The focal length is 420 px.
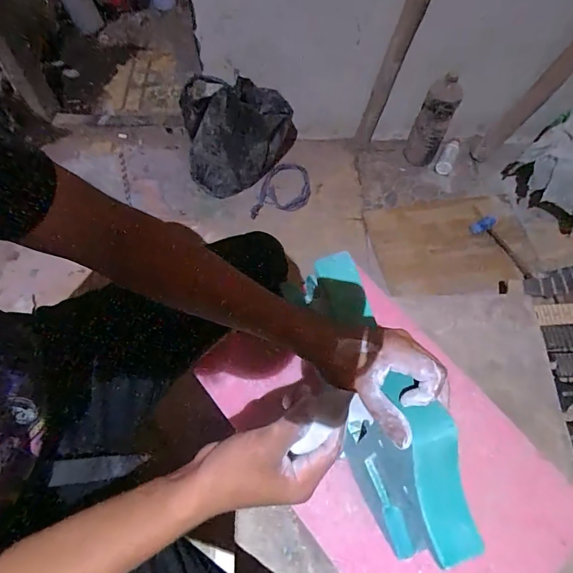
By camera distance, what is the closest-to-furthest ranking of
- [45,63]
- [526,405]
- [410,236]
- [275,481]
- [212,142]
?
1. [275,481]
2. [526,405]
3. [212,142]
4. [410,236]
5. [45,63]

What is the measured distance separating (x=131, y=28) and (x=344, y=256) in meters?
1.554

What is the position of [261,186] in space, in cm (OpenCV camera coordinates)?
(-7.5, -30.1, 127.0)

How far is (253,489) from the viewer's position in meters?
0.329

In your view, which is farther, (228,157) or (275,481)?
(228,157)

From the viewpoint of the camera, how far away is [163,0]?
1531mm

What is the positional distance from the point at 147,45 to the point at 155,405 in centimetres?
142.3

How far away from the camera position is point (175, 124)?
1.362 metres

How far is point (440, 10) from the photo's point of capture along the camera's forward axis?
3.488 feet

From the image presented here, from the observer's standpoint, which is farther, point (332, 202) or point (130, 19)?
point (130, 19)

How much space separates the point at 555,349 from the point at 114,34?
5.855 feet

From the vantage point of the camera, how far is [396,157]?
53.12 inches

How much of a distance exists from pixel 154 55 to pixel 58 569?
1621 mm

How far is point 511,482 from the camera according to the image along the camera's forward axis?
1.944 ft

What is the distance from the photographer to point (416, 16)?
42.50 inches

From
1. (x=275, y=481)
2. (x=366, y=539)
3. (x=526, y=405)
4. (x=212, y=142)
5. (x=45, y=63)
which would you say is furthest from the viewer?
(x=45, y=63)

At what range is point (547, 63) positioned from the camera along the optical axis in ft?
3.874

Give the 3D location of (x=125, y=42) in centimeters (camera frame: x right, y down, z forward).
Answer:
(-59.7, -90.3, 155.2)

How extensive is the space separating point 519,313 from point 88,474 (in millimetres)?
686

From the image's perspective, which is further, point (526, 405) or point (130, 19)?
point (130, 19)

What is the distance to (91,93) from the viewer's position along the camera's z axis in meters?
1.459

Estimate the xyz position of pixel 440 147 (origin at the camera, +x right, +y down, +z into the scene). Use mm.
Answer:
(493, -445, 1343)

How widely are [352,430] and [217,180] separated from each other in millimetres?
922
